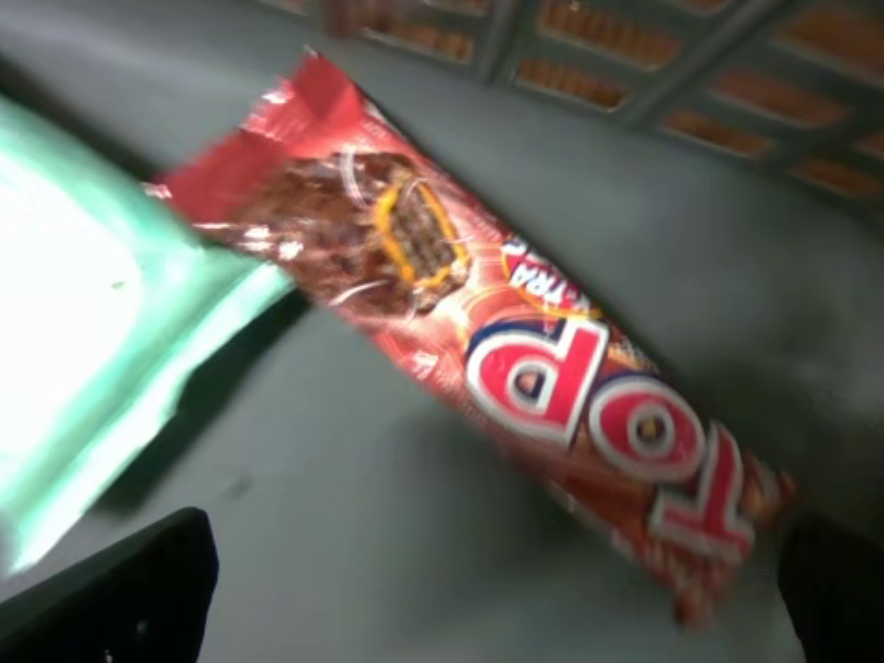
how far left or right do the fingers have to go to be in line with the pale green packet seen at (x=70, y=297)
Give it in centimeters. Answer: Left 8.8 cm.
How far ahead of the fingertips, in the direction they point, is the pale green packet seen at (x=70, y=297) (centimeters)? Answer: 4.4 cm.
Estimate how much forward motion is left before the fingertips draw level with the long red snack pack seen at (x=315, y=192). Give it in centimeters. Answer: 6.7 cm.
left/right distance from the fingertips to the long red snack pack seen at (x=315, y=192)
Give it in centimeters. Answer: Left 4.1 cm.
